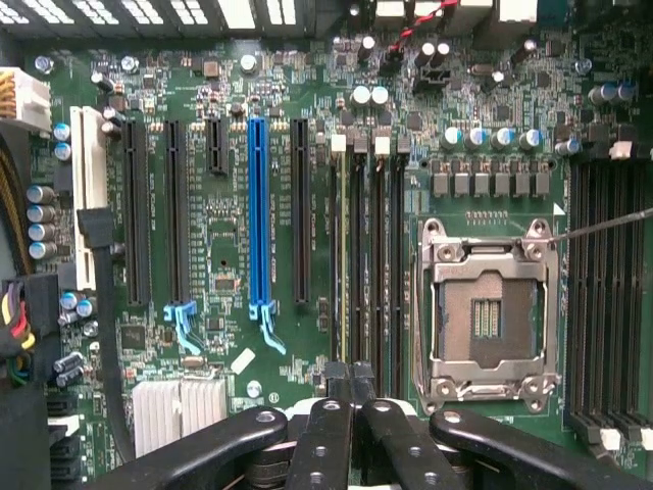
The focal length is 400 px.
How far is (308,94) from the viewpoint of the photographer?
203mm

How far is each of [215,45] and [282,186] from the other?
78 mm

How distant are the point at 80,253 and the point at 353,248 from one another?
13.2 cm

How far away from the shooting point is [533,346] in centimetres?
21.0

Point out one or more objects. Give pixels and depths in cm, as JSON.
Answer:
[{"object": "ram", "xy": [344, 265], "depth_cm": 20.5}]

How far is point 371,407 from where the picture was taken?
11.0 centimetres

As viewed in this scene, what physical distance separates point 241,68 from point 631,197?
8.35 inches

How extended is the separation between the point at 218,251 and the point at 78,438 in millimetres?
123

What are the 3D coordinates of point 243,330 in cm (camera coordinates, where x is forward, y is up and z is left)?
(20.8, -4.1, 4.2)

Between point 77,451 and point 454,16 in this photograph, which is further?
point 77,451

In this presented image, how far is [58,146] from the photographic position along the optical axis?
192 mm

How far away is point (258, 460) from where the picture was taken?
92mm

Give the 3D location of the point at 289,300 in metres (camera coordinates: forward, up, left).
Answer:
(0.208, -0.026, 0.019)

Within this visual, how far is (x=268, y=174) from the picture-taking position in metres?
0.203

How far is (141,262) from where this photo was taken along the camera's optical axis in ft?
0.653

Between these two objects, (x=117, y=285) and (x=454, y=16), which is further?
(x=117, y=285)

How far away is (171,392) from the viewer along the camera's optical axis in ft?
0.654
